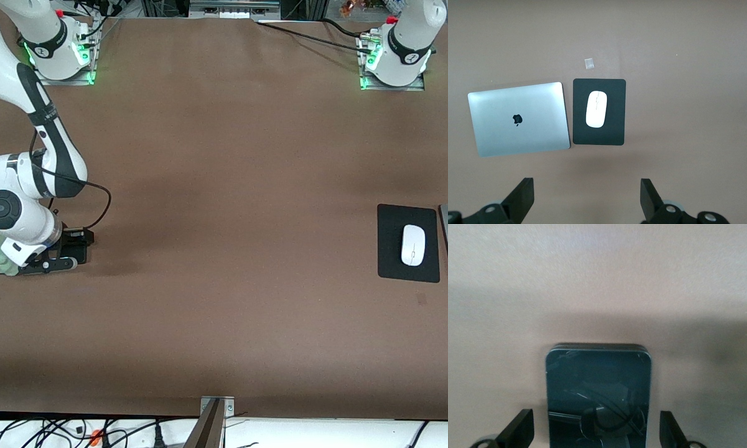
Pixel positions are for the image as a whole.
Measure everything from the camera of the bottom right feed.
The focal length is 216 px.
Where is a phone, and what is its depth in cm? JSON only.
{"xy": [597, 398], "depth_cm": 15.1}
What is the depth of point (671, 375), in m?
0.164
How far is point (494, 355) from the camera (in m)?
0.158
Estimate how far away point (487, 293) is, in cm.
15.0
